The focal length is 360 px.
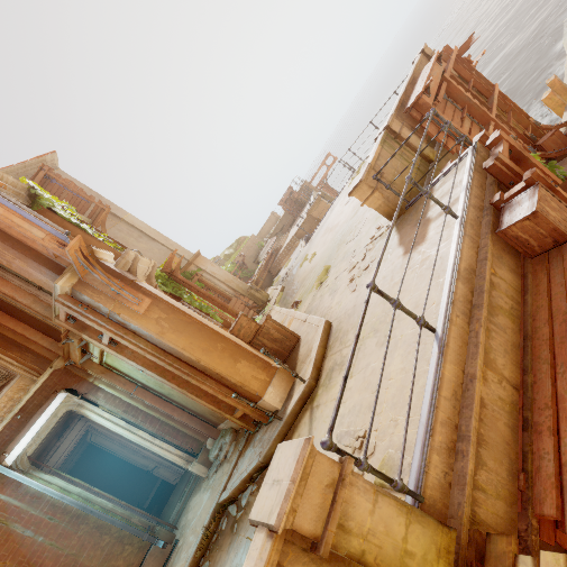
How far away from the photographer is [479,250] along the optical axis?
476cm

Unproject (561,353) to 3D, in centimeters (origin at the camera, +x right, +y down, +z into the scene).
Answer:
(294, 74, 365)

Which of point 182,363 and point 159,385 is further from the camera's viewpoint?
point 159,385

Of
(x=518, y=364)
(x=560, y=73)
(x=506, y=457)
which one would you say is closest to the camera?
(x=506, y=457)

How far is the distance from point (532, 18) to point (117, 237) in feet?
136

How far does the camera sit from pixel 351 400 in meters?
4.85

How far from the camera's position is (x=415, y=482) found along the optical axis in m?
2.91

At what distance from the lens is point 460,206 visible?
5271mm

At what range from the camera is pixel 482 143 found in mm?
6475

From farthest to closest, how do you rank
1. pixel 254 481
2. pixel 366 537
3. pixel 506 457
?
pixel 254 481 > pixel 506 457 > pixel 366 537

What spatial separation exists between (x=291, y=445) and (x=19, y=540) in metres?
7.77

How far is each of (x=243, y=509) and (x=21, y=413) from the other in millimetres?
5471

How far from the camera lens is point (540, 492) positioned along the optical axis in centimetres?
301

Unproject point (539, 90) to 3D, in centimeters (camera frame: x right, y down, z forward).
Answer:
(1674, -1251, 2357)

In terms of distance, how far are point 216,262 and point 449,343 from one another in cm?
2846

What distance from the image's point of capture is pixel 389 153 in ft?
28.0

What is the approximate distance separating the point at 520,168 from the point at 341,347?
157 inches

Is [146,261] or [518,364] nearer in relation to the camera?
[518,364]

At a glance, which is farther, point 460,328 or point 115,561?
point 115,561

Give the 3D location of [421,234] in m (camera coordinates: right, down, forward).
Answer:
(2.37, -0.83, 6.12)

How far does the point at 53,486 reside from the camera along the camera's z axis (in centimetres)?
758

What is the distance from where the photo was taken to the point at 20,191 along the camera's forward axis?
11.4 m

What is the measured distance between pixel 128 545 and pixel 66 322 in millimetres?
4997
